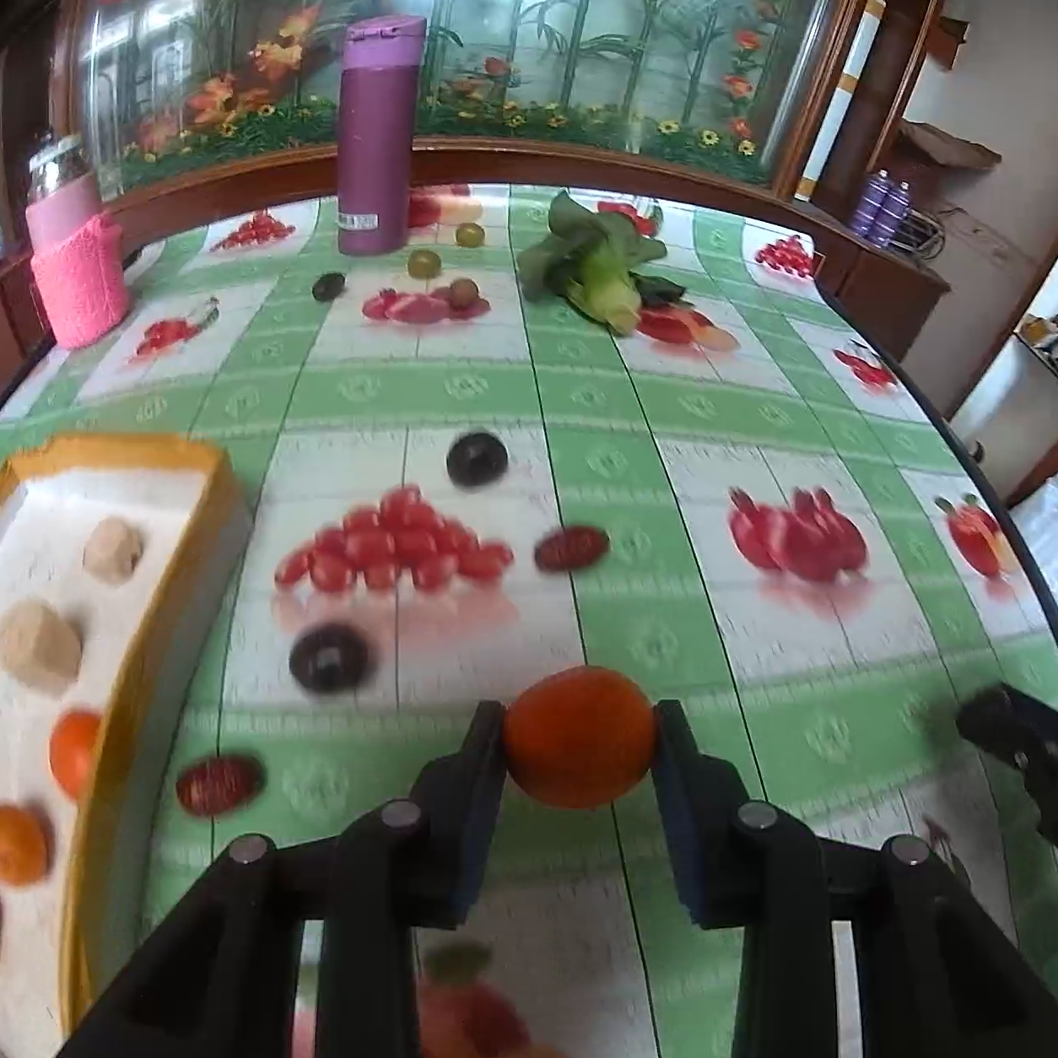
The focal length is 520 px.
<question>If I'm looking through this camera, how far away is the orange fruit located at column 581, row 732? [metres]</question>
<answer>Around 0.098 m.</answer>
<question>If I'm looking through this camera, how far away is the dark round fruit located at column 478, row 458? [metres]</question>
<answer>Around 0.209 m.</answer>
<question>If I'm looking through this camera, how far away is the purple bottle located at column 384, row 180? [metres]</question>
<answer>Around 0.297 m.</answer>
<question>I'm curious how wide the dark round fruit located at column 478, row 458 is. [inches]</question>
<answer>I'd estimate 1.0 in.</answer>
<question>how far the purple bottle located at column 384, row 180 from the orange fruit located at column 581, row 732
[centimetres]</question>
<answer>Best guess: 42.7 cm.</answer>
